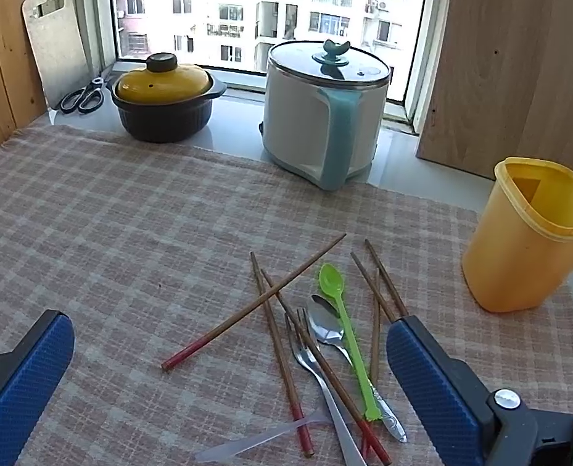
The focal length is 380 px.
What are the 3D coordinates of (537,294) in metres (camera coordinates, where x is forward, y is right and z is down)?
(0.363, 0.290, 0.073)

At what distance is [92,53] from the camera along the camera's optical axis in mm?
675

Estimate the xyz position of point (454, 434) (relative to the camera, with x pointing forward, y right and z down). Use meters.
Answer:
(0.075, 0.041, 0.047)

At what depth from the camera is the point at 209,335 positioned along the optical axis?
0.324m

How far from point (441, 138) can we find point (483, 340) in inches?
13.56

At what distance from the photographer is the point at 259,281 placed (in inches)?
15.11

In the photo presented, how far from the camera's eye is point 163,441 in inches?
10.27

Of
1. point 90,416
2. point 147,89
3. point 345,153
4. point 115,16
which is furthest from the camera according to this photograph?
point 115,16

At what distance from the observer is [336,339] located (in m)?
0.348

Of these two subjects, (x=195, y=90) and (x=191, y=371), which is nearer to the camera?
(x=191, y=371)

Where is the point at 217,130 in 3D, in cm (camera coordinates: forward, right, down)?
(59.5, -11.0, -16.6)

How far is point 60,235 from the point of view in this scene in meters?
0.396

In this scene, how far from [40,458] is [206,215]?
325 mm

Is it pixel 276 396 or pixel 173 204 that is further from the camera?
pixel 173 204

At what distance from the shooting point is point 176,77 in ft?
1.690

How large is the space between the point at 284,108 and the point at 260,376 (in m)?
0.322

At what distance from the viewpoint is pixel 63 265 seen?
0.366 m

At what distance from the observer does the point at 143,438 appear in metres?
0.259

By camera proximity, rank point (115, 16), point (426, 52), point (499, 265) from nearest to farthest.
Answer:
point (499, 265) → point (426, 52) → point (115, 16)

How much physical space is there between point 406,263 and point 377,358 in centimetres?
13.3

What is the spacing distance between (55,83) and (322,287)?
0.628 metres

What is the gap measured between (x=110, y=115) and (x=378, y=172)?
0.472 meters
